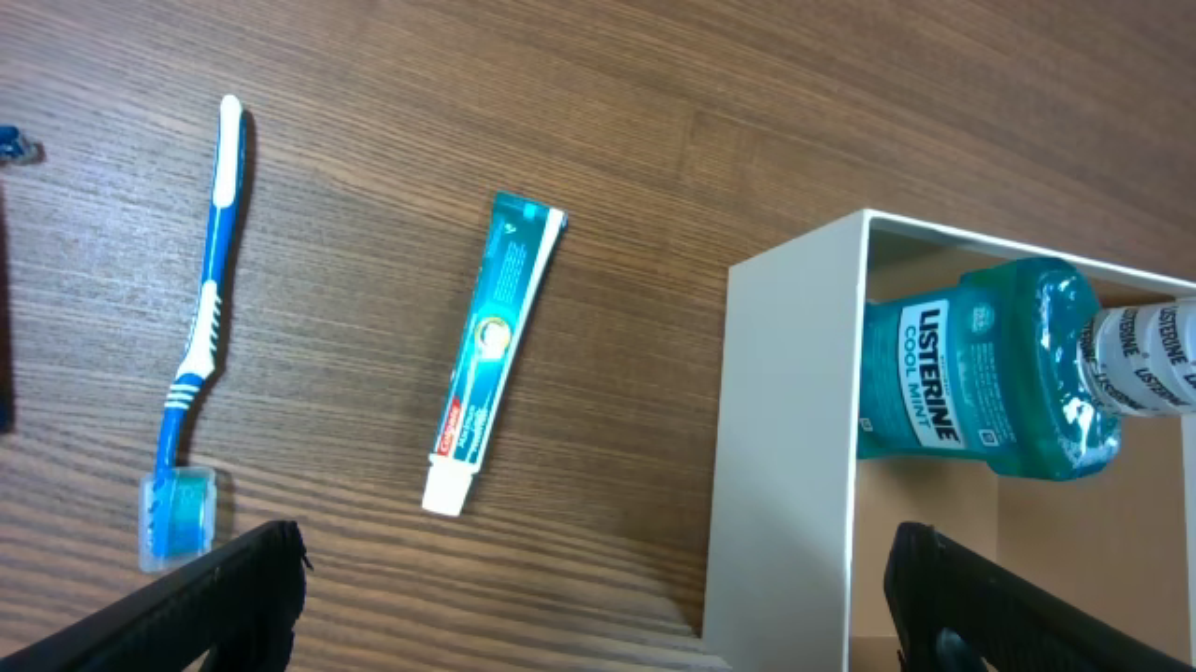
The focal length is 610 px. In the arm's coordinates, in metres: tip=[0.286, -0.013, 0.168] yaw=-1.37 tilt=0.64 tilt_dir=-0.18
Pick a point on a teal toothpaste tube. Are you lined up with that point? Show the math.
Teal toothpaste tube: at (494, 355)
Where the gripper would land if lowered straight down: (485, 466)
Error right in the picture ≈ 0.000 m
Error up in the picture ≈ 0.047 m
Picture right, in the arm's axes = (cos(yaw), sin(yaw)) = (cos(-1.37), sin(-1.37)) = (0.199, -0.980)
Picture up, in the arm's axes = (-sin(yaw), cos(yaw)) = (0.980, 0.199)
Move = error right × picture right + error up × picture up = 0.000 × (0.199, -0.980) + 0.047 × (0.980, 0.199) = (0.046, 0.009) m
New position = tip + move = (0.286, -0.013) + (0.046, 0.009) = (0.332, -0.004) m
Length of the move = √(0.046² + 0.009²) = 0.047 m
Lined up (within 0.02 m)? 0.047 ≥ 0.02, so no
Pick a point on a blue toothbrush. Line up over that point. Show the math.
Blue toothbrush: at (202, 320)
Where the gripper would land if lowered straight down: (485, 466)
Error right in the picture ≈ -0.113 m
Error up in the picture ≈ 0.057 m
Picture right, in the arm's axes = (cos(yaw), sin(yaw)) = (cos(-1.37), sin(-1.37)) = (0.199, -0.980)
Picture up, in the arm's axes = (-sin(yaw), cos(yaw)) = (0.980, 0.199)
Move = error right × picture right + error up × picture up = -0.113 × (0.199, -0.980) + 0.057 × (0.980, 0.199) = (0.033, 0.122) m
New position = tip + move = (0.286, -0.013) + (0.033, 0.122) = (0.319, 0.109) m
Length of the move = √(0.033² + 0.122²) = 0.126 m
Lined up already (within 0.02 m)? 0.126 ≥ 0.02, so no
